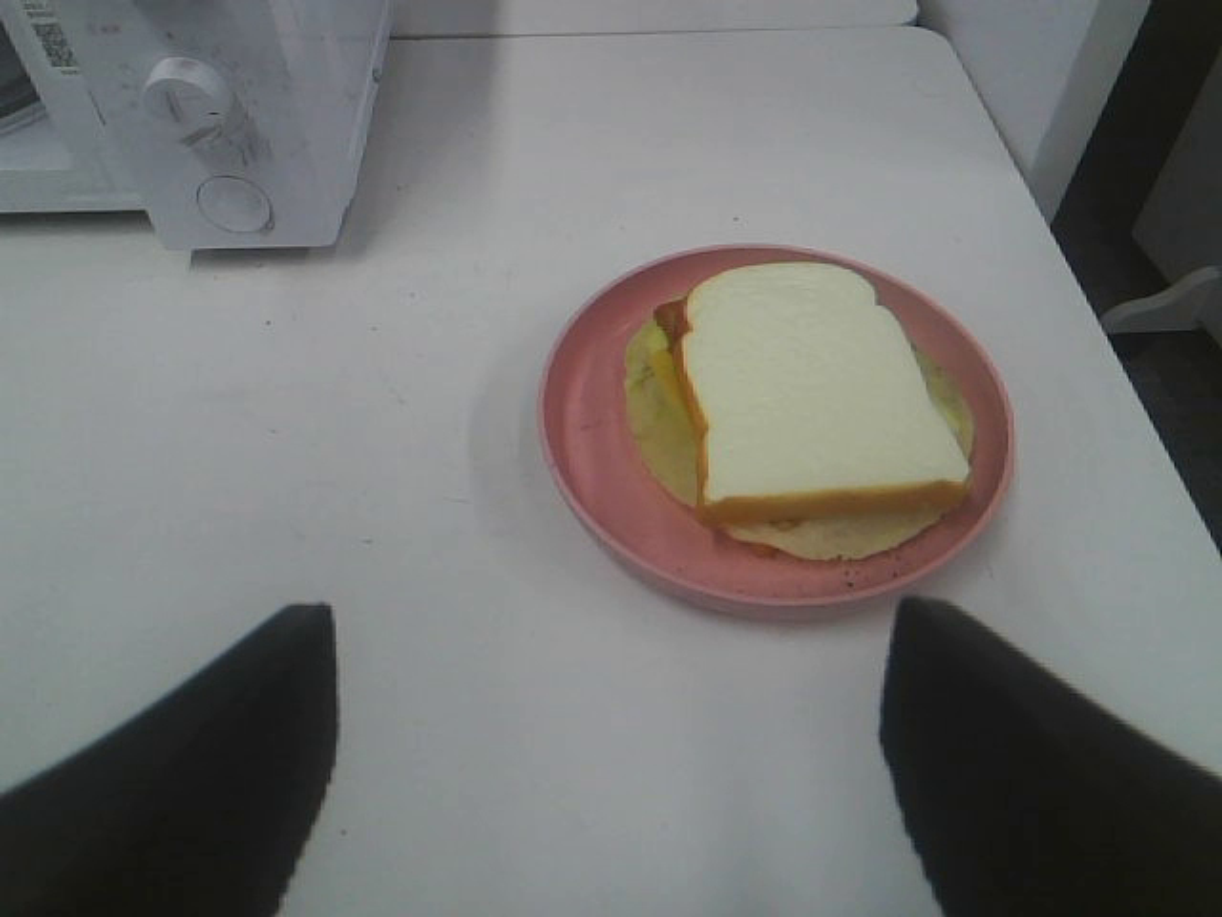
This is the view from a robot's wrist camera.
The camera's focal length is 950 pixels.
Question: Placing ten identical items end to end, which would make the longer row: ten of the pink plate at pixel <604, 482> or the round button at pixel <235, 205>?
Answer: the pink plate

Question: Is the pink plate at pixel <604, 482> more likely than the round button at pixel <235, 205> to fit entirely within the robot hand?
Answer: no

